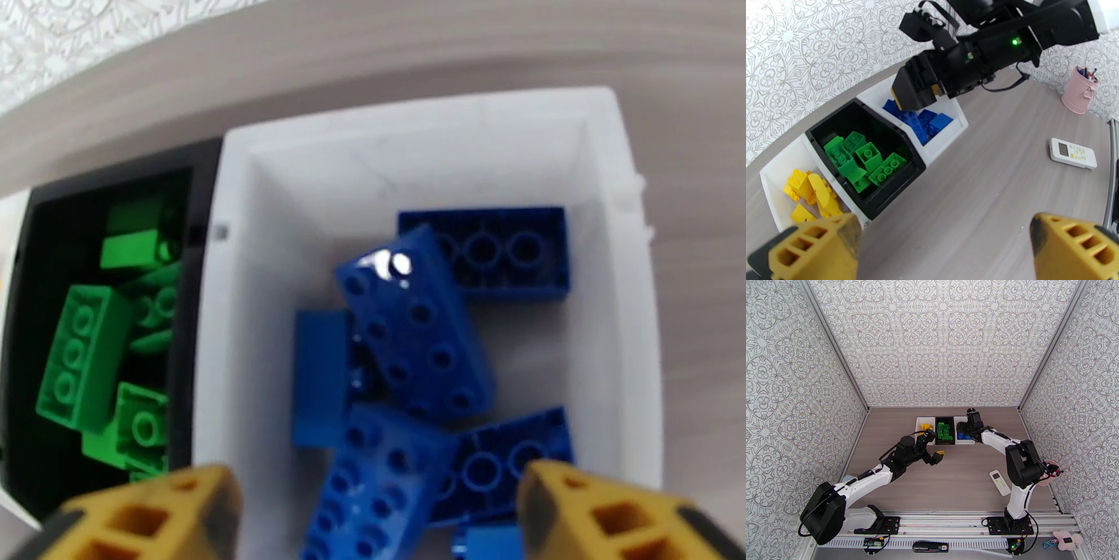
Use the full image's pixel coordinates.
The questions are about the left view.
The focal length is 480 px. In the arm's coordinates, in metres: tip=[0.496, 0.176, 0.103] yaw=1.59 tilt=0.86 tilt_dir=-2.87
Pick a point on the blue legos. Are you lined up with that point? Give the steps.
Blue legos: at (421, 328)
Where the gripper would land if it went straight down: (435, 470)
Error right in the picture ≈ -0.004 m
Error up in the picture ≈ 0.045 m
Picture right, in the arm's axes = (cos(yaw), sin(yaw)) = (cos(1.59), sin(1.59)) = (-0.019, 1.000)
Picture up, in the arm's axes = (-sin(yaw), cos(yaw)) = (-1.000, -0.019)
Move = error right × picture right + error up × picture up = -0.004 × (-0.019, 1.000) + 0.045 × (-1.000, -0.019) = (-0.045, -0.005) m
Target = tip + move = (0.496, 0.176) + (-0.045, -0.005) = (0.451, 0.171) m
Distance to move = √((-0.045)² + (-0.005)²) = 0.045 m
Lined up (within 0.02 m)? 0.045 ≥ 0.02, so no
